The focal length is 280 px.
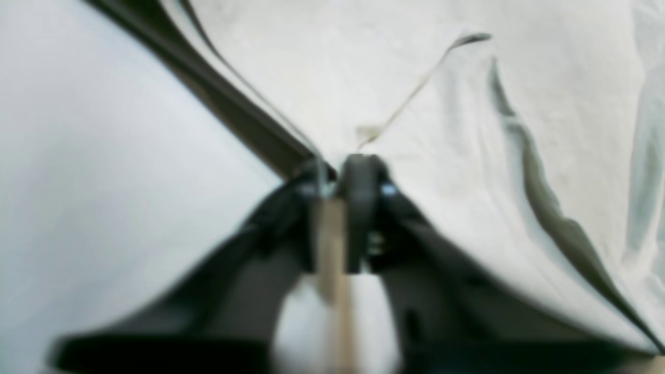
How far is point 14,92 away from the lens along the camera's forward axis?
9.4 centimetres
